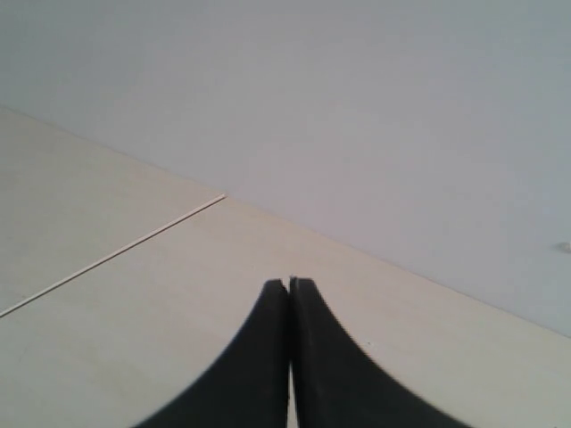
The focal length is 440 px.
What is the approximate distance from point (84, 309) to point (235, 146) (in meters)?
0.364

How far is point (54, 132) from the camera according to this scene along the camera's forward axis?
88.4 cm

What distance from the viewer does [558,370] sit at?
1.807 ft

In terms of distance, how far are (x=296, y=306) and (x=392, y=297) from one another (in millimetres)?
549

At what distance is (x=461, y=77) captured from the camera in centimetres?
55.6

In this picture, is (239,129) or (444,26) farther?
(239,129)

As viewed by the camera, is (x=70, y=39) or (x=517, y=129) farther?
(x=70, y=39)

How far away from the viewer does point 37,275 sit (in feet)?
1.554

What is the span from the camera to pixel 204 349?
1.414 ft

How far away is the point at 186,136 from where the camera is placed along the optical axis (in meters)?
0.758

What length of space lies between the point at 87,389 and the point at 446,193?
19.48 inches

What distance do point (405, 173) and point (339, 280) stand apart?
0.592 ft

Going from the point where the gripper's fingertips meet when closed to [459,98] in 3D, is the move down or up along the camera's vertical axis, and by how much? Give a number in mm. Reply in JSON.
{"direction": "up", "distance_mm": 155}

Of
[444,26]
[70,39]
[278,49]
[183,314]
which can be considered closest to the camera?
[183,314]

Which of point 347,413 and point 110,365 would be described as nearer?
point 347,413

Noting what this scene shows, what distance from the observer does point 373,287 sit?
624mm

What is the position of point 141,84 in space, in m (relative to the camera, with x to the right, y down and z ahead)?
(-0.242, -0.187, 0.751)

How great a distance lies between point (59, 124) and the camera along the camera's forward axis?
0.866m

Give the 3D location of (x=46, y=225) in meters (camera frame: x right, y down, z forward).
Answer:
(-0.303, 0.040, 0.567)

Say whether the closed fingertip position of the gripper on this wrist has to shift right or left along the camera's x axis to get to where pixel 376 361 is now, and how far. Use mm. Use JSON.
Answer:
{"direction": "right", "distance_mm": 99}

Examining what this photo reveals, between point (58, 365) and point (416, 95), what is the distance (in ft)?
1.655

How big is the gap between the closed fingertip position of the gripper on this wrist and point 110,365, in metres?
0.331

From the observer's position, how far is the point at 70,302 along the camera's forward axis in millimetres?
448

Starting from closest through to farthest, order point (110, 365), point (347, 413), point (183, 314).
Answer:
1. point (347, 413)
2. point (110, 365)
3. point (183, 314)

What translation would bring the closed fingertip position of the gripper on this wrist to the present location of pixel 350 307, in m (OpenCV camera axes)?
(0.083, 0.113, 0.443)

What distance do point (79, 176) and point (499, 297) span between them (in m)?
0.680

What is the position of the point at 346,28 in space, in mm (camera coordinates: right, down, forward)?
(83, -221, 586)
